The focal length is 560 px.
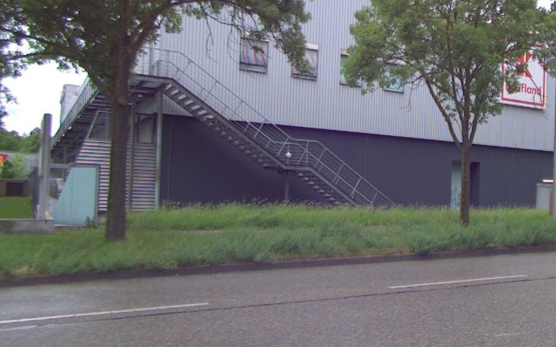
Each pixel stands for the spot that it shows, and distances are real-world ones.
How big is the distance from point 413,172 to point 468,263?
64.3 ft

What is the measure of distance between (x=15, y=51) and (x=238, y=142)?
12599 millimetres

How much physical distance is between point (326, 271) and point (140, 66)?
14342 mm

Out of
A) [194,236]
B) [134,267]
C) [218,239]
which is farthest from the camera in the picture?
[194,236]

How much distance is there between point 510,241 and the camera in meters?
14.1

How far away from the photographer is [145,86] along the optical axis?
80.2 feet

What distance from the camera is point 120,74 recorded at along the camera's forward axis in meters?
12.6

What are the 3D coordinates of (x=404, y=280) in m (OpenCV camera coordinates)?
(2.08, 1.70, 9.01)

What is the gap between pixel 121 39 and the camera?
1253 cm

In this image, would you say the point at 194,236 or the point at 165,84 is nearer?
the point at 194,236

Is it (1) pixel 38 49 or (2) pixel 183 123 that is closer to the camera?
(1) pixel 38 49

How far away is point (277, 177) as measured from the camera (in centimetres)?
2719

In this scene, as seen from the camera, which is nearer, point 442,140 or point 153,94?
point 153,94

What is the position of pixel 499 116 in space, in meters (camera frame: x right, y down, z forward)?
(13.40, -3.27, 32.59)

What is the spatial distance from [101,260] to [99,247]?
0.84 metres

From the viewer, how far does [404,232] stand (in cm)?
1342

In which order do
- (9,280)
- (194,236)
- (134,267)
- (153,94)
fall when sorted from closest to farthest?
(9,280), (134,267), (194,236), (153,94)

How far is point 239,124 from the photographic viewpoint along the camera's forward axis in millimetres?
26292

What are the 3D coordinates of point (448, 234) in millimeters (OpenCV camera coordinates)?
(4224, 1459, 13457)

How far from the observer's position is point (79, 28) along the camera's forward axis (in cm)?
1259

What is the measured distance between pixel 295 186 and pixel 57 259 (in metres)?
17.8

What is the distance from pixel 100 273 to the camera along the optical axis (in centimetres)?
1047

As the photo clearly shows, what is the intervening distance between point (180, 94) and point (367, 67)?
396 inches
